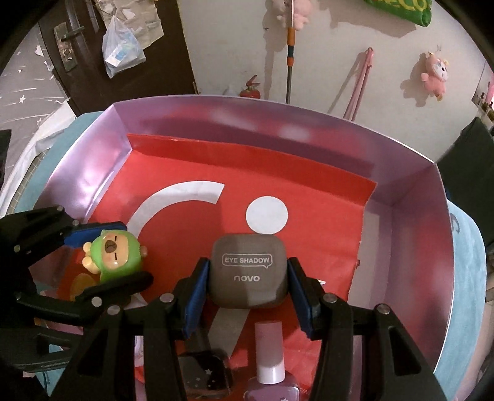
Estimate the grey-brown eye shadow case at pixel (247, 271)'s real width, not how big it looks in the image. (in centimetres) ~4.6cm.
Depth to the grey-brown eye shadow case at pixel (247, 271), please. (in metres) ~0.107m.
